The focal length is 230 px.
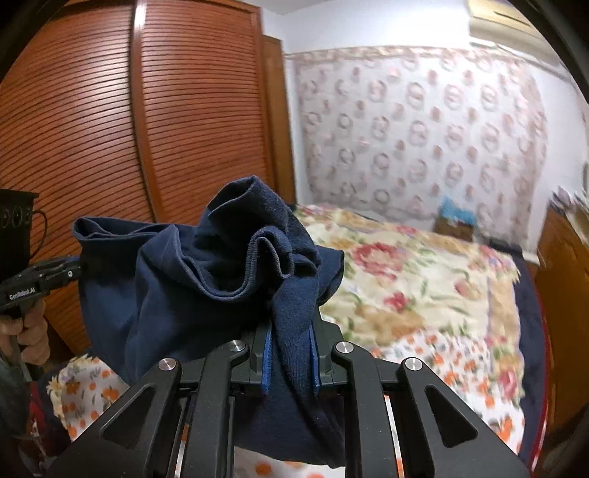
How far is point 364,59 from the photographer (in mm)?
1340

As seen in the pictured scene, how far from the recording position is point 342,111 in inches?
67.17

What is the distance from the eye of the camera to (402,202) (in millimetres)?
1771

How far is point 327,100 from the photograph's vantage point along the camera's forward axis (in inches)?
68.15

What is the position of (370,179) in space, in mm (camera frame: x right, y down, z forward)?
(731, -569, 1867)

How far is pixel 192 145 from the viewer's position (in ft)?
2.763

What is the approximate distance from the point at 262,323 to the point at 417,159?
192.9 centimetres

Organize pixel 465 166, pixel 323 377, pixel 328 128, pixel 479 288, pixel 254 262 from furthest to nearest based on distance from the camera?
pixel 328 128 → pixel 465 166 → pixel 479 288 → pixel 254 262 → pixel 323 377

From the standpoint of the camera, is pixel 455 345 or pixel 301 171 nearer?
pixel 455 345

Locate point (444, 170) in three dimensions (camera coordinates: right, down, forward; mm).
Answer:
(1246, -584, 1427)

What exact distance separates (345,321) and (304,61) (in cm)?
218.5

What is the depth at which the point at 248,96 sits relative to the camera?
996 millimetres

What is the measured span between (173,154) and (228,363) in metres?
0.935

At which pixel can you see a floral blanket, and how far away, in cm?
[423,279], 81.7 cm

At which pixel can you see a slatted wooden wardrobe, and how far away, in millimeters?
[110, 121], 547 millimeters

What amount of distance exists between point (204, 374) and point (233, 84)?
1.208 metres

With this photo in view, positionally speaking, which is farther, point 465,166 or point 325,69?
point 325,69

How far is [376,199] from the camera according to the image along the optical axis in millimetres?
1906

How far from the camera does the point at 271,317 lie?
95 mm
